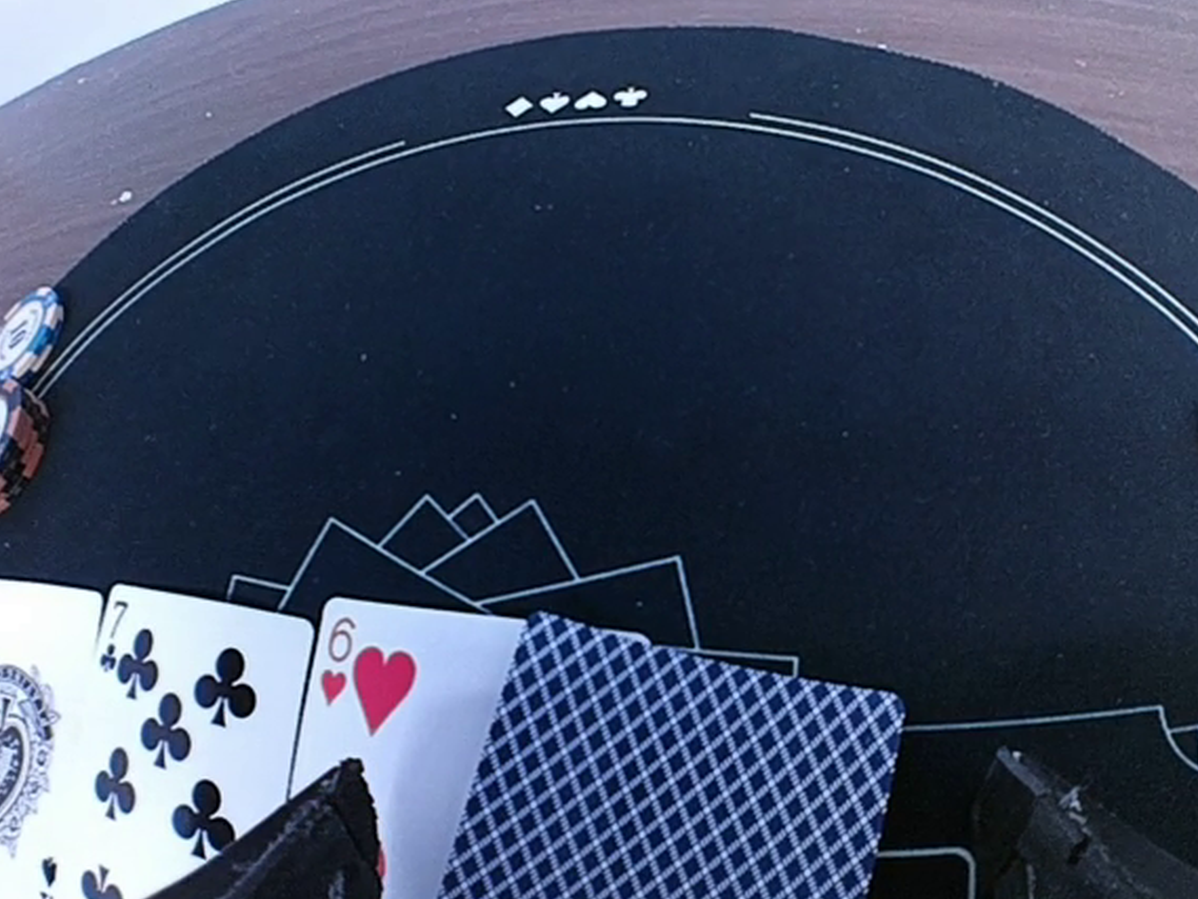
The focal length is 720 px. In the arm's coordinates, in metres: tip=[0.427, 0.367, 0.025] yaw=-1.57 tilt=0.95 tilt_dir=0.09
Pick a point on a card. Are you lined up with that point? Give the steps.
Card: pixel (405, 678)
Going straight down, the gripper lands at: (685, 815)
Gap right in the image ≈ -0.049 m
Gap up in the image ≈ 0.021 m
Image right, in the arm's axes = (cos(yaw), sin(yaw)) = (cos(-1.57), sin(-1.57)) = (0.001, -1.000)
Image up, in the arm's axes = (-sin(yaw), cos(yaw)) = (1.000, 0.001)
Move = gap right × image right + gap up × image up = -0.049 × (0.001, -1.000) + 0.021 × (1.000, 0.001) = (0.021, 0.049) m
Target = tip + move = (0.427, 0.367) + (0.021, 0.049) = (0.448, 0.416) m
Length of the move = √(0.021² + 0.049²) = 0.053 m
Lined up (within 0.02 m)? 0.053 ≥ 0.02, so no
